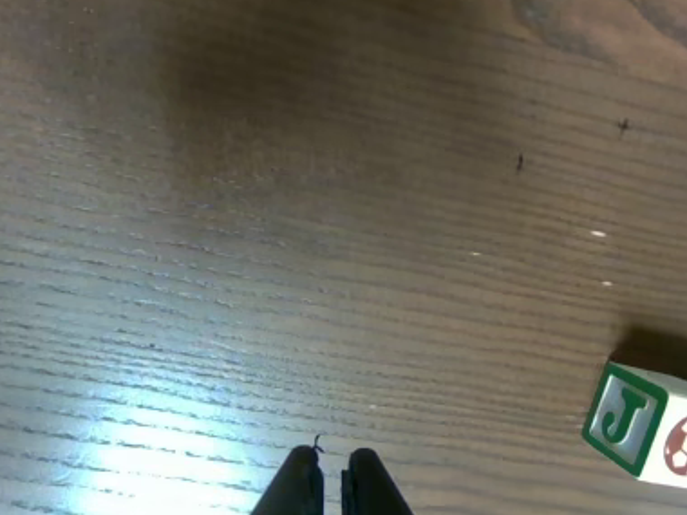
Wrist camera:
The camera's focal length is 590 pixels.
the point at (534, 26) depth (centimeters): 17.8
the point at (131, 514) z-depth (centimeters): 17.3
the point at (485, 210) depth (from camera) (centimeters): 18.4
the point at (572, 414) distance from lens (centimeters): 20.5
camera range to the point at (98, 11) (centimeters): 15.0
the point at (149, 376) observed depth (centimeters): 16.8
